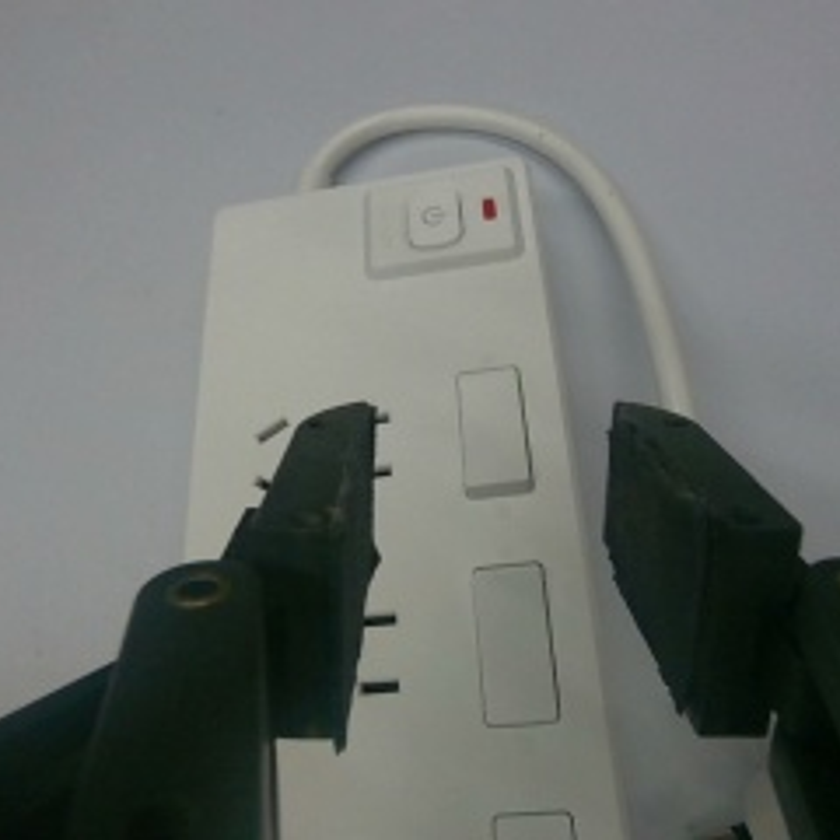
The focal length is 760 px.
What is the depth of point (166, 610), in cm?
6.8
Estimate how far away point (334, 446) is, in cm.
9.2
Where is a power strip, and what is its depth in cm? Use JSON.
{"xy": [379, 306], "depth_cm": 18.4}
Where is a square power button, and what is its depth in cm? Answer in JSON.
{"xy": [439, 218], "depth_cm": 19.0}
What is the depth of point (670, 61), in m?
0.232
